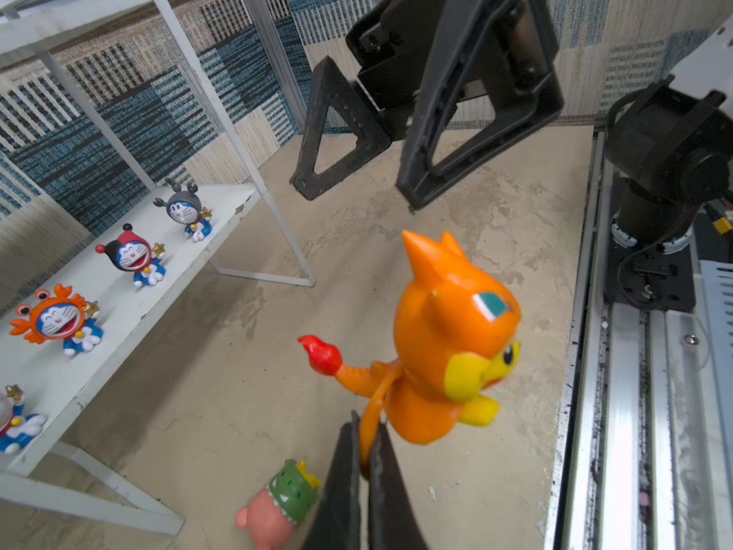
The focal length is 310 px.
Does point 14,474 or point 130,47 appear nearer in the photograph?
point 14,474

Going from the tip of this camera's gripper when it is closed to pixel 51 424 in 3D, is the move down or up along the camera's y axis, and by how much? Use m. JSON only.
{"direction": "down", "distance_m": 0.044}

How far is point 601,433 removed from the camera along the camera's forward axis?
0.856 ft

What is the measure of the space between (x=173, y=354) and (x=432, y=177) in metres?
0.471

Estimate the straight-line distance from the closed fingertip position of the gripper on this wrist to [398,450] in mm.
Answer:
224

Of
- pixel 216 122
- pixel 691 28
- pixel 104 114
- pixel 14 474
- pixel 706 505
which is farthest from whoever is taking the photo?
pixel 216 122

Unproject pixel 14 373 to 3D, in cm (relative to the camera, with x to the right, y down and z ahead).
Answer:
(-28.0, 7.3, 25.0)

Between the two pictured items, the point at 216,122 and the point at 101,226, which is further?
the point at 216,122

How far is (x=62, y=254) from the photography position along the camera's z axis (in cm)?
53.9

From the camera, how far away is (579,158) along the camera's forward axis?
0.478 metres

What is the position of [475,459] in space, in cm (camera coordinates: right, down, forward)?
(9.5, 14.9, 27.1)

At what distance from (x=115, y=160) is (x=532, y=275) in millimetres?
729

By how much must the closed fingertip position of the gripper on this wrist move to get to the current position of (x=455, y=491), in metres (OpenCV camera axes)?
(0.074, 0.120, 0.165)

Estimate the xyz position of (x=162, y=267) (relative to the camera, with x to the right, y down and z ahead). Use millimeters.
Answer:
(-185, -6, 282)

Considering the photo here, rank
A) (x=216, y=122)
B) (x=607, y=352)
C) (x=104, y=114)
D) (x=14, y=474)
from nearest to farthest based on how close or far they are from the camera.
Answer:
(x=14, y=474)
(x=607, y=352)
(x=104, y=114)
(x=216, y=122)

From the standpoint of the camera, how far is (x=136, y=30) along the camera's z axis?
556 mm

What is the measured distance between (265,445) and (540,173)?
520mm

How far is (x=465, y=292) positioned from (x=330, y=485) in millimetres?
54

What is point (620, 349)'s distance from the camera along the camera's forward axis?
294mm

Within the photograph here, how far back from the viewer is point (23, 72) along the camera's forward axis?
0.455 metres

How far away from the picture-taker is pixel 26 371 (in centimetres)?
24.7

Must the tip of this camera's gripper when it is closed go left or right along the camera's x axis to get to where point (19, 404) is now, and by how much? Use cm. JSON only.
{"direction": "left", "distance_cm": 22.7}

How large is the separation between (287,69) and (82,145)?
19.33 inches

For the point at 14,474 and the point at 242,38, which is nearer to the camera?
the point at 14,474

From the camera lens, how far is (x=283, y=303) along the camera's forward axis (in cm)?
45.7

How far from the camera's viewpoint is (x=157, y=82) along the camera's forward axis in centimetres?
60.2

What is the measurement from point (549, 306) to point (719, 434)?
14.7cm
